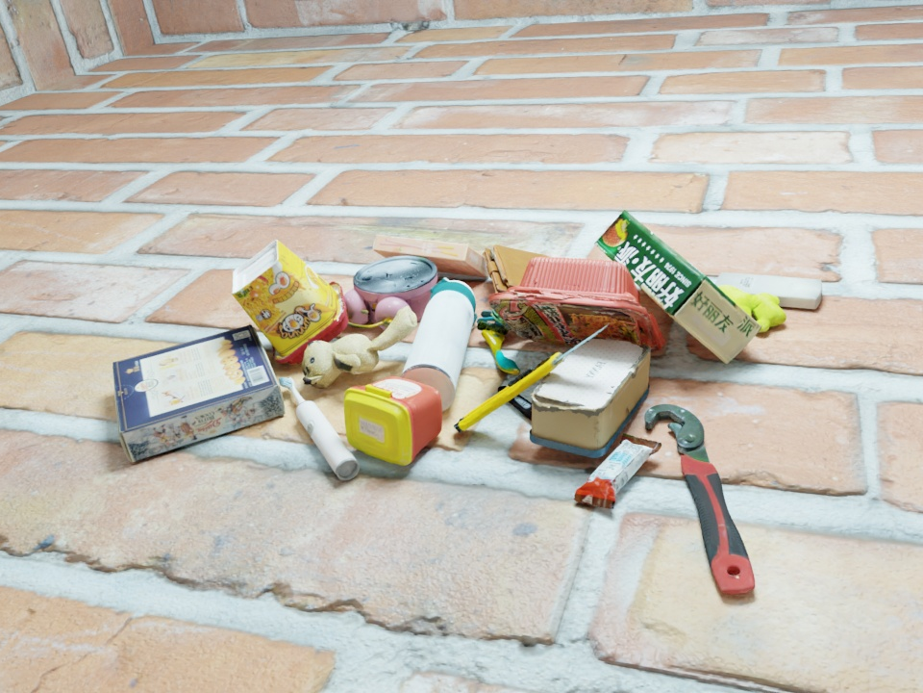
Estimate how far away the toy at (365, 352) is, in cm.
108.4
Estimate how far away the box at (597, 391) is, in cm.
94.4
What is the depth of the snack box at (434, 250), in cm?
129.8
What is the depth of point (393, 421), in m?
0.915
